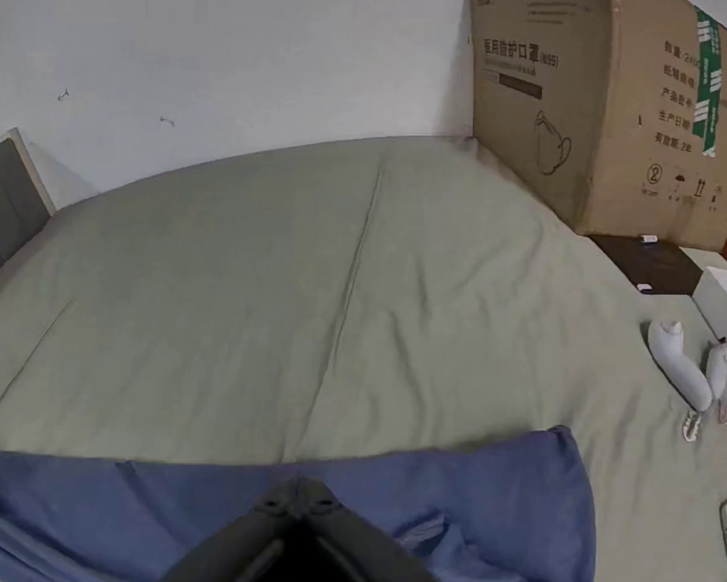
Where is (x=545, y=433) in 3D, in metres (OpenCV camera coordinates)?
(0.158, 0.112, 0.257)

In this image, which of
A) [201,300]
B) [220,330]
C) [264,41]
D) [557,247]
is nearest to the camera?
[220,330]

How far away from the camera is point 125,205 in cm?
80.8

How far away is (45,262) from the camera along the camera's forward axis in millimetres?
620

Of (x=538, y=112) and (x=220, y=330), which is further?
(x=538, y=112)

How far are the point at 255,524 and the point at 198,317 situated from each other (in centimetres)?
39.5

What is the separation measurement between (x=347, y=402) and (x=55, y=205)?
1.385 m

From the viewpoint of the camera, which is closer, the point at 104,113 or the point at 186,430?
the point at 186,430

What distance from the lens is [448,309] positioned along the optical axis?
0.418 meters

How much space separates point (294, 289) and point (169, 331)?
0.174 metres

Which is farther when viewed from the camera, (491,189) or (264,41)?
(264,41)

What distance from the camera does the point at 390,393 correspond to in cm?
32.7

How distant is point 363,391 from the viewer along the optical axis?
32.9cm

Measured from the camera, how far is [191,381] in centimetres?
33.8

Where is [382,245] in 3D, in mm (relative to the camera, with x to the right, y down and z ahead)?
(29, -68, 528)

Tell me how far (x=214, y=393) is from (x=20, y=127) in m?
1.328

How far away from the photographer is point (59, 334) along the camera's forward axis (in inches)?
16.04

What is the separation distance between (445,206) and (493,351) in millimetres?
337

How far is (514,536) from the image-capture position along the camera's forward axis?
0.200 metres

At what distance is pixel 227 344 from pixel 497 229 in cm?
45.6

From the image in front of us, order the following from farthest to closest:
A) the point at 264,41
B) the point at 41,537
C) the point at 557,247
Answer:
the point at 264,41 > the point at 557,247 > the point at 41,537

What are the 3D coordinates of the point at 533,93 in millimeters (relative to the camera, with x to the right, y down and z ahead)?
(378, -425, 639)

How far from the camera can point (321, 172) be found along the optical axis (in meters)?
0.793
